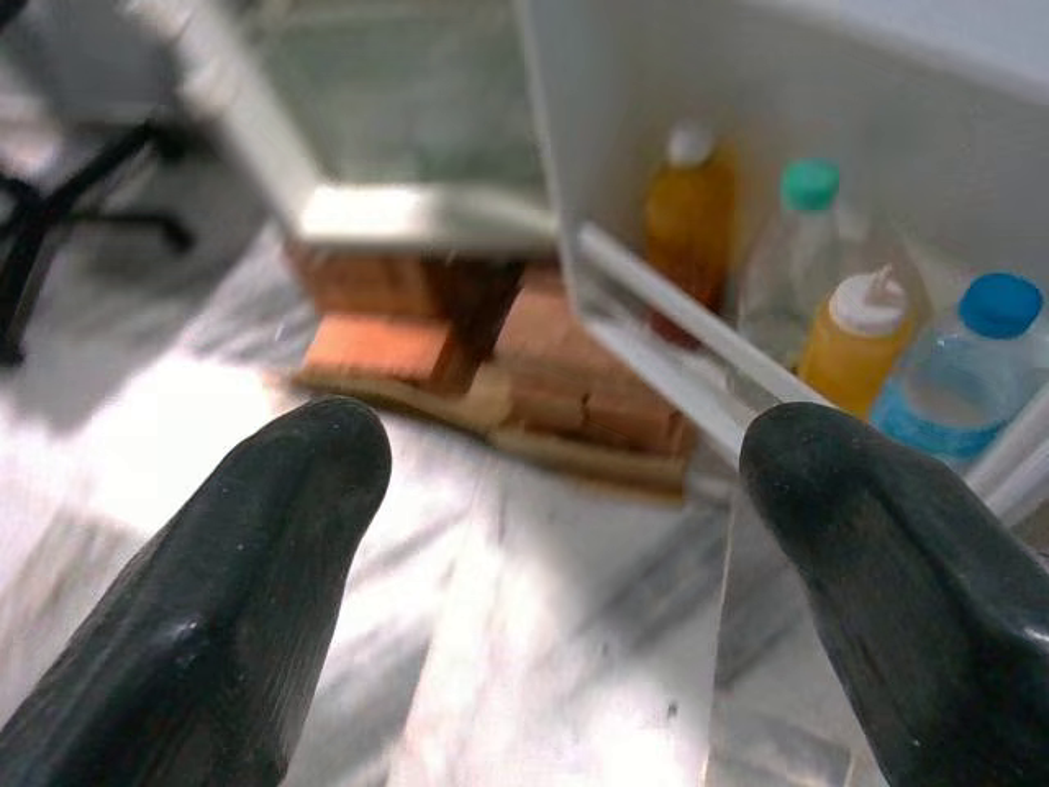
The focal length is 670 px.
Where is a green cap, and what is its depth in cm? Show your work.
Pixel: (810, 181)
Opposite edges: (781, 185), (838, 185)
Size in the image = 838 - 781 = 57 px
Actual size ~ 3.1 cm
Depth = focal length * actual size / size in the image = 670 * 3.1 / 57 = 36.4 cm
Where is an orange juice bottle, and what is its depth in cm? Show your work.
Pixel: (690, 205)
Opposite edges: (647, 212), (733, 218)
Size in the image = sqrt((733 - 647)**2 + (218 - 212)**2) = 86 px
Actual size ~ 6.1 cm
Depth = focal length * actual size / size in the image = 670 * 6.1 / 86 = 47.5 cm
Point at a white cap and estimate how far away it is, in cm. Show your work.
Pixel: (869, 304)
Opposite edges: (831, 316), (905, 297)
Size in the image = sqrt((905 - 831)**2 + (316 - 297)**2) = 76 px
Actual size ~ 4.4 cm
Depth = focal length * actual size / size in the image = 670 * 4.4 / 76 = 38.8 cm
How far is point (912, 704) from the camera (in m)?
0.065
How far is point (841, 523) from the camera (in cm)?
7.7
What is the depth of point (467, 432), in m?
0.940
